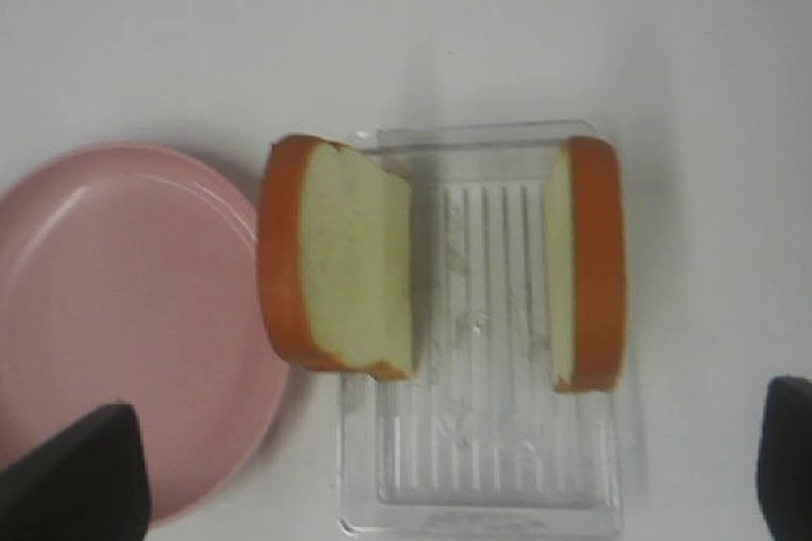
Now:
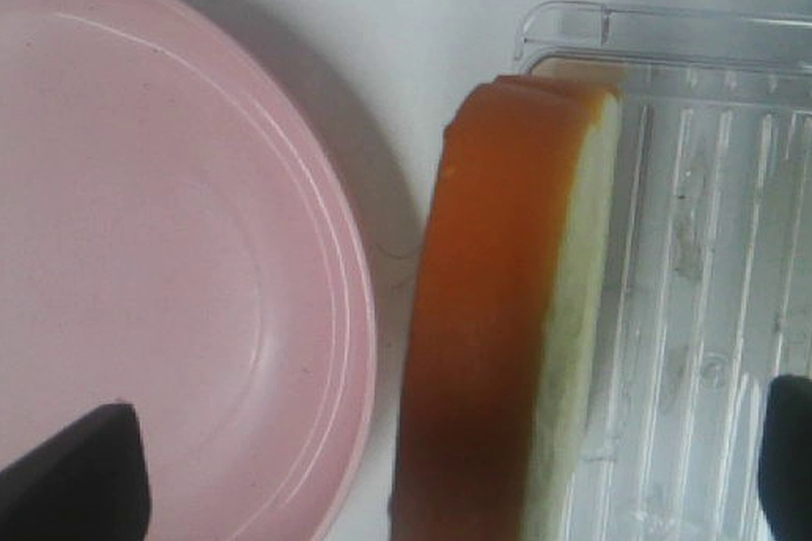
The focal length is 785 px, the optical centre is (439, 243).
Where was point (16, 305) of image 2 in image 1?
[94, 339]
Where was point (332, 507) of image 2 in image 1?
[269, 415]
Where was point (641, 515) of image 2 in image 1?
[454, 415]
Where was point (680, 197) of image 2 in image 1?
[447, 231]
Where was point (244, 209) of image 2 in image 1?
[220, 268]
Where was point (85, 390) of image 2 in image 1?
[131, 383]
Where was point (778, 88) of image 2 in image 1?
[489, 172]
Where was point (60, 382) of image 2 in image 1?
[117, 381]
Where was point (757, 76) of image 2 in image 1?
[477, 167]
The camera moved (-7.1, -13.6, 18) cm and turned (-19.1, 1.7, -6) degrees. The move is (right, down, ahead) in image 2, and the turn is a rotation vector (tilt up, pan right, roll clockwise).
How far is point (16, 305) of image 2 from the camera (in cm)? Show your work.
In image 1: (94, 339)
Lens distortion: small
Without the rotation = (94, 339) rotated by (19.1, -1.7, 6) degrees = (63, 34)
Parallax in y = 34 − 305 = -271 px
Pixels from centre = 34 − 243 = -209 px
Depth = (focal length × move down − pixels from centre × move ahead) ÷ parallax = (785 × (-13.6) − (-209) × 18) ÷ (-271) = (-10676 − (-3762)) ÷ (-271) = -6914 ÷ (-271) = 25.5 cm
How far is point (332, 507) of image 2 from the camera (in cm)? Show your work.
In image 1: (269, 415)
Lens distortion: small
Without the rotation = (269, 415) rotated by (19.1, -1.7, 6) degrees = (243, 131)
Parallax in y = 131 − 507 = -376 px
Pixels from centre = 131 − 243 = -112 px
Depth = (focal length × move down − pixels from centre × move ahead) ÷ parallax = (785 × (-13.6) − (-112) × 18) ÷ (-376) = (-10676 − (-2016)) ÷ (-376) = -8660 ÷ (-376) = 23.0 cm
